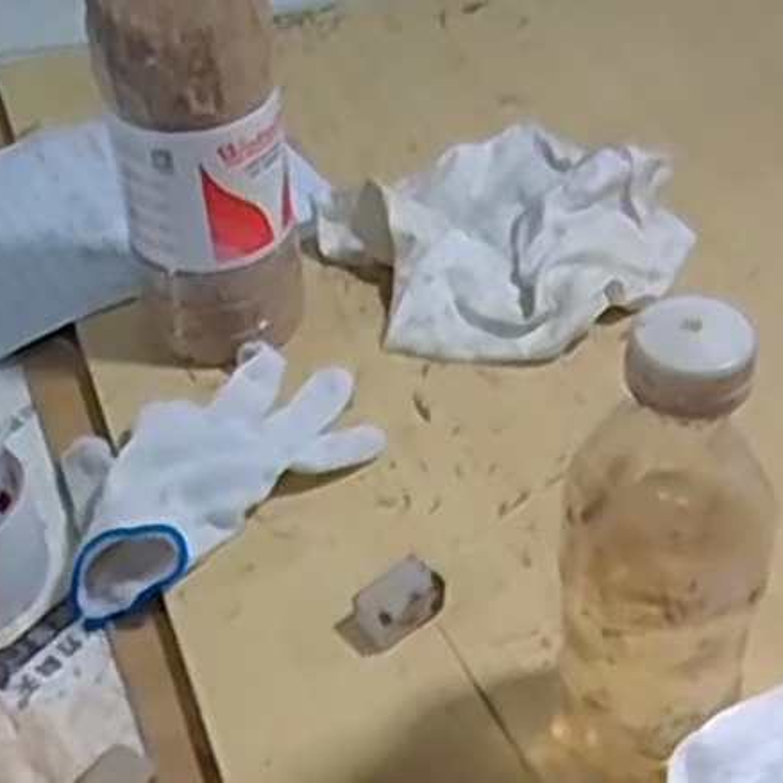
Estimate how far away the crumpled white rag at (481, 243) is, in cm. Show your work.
Edge pixels: (384, 346), (694, 233)
True size: about 19.5 cm
Apparent size = sqrt((694 - 384)^2 + (346 - 233)^2) = 330 px
Focal length: about 1360 px
Depth = focal length * true size / apparent size = 1360 * 19.5 / 330 = 80.4 cm
